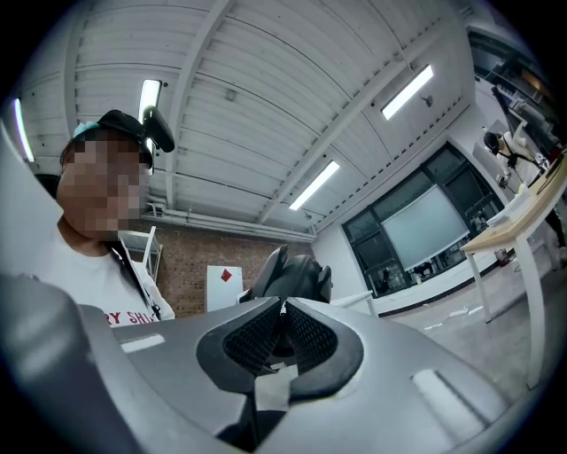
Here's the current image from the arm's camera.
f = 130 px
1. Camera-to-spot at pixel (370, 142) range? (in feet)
6.6 ft
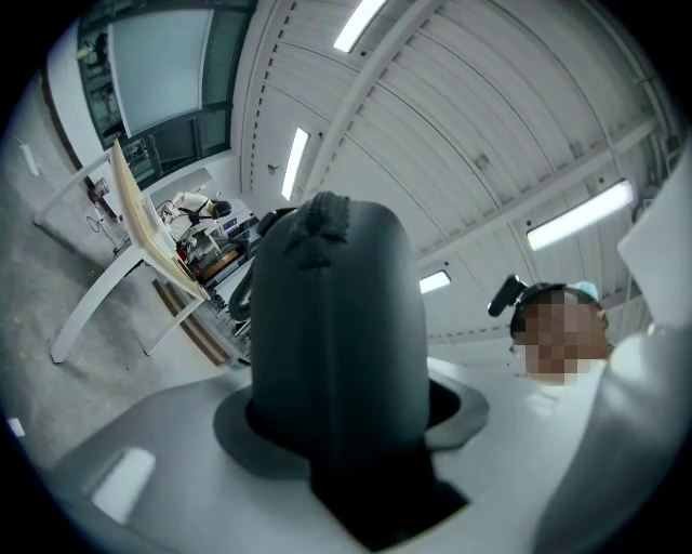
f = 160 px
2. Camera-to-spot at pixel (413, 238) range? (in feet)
6.8 ft
